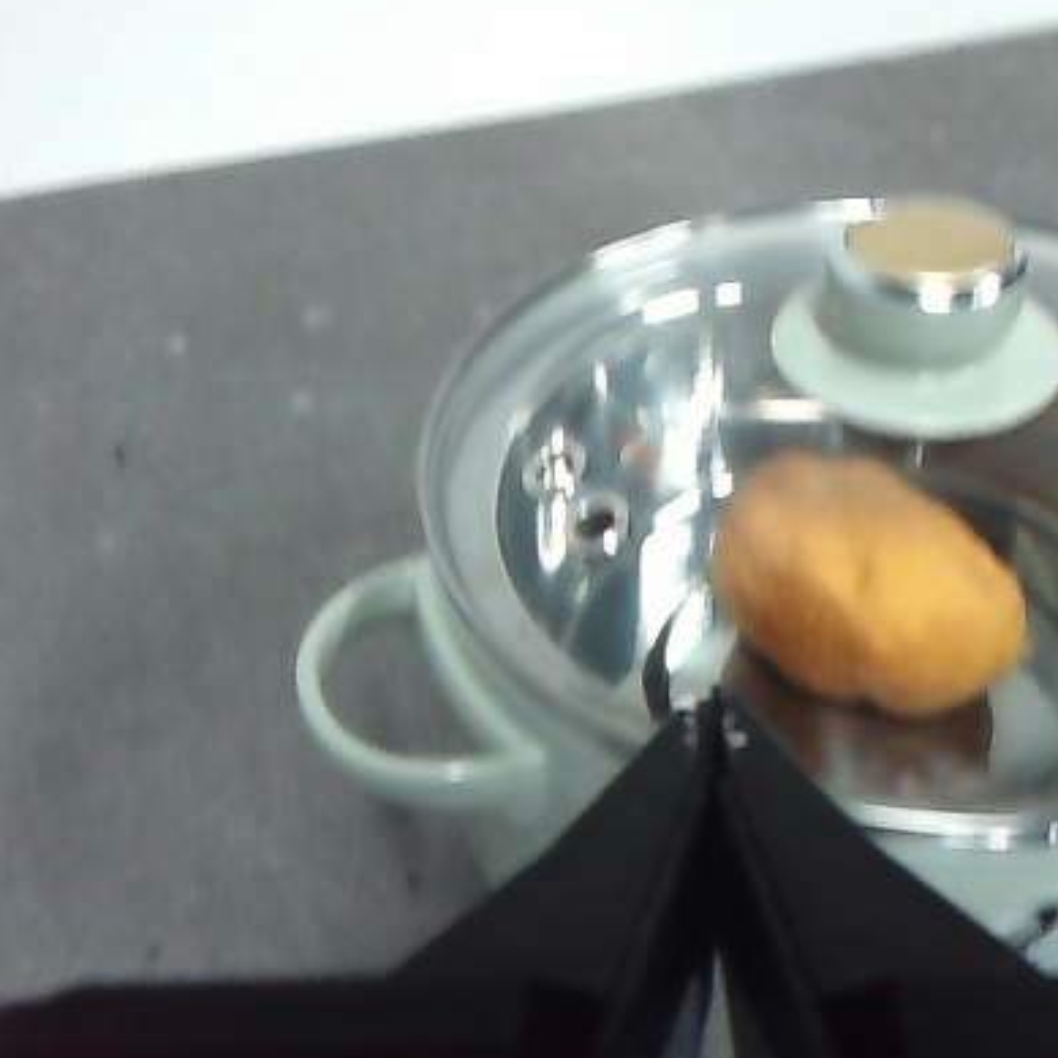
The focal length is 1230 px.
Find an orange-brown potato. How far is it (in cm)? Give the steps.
Location: (849, 577)
Edges: (734, 500), (995, 678)
Apparent size = sqrt((995 - 734)^2 + (678 - 500)^2) = 316 px
Real size ≈ 8.9 cm
Distance from the camera = focal length * real size / apparent size = 1230 * 8.9 / 316 = 34.6 cm
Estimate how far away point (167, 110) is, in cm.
71.8
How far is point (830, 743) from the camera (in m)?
0.36
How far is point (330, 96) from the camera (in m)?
0.75
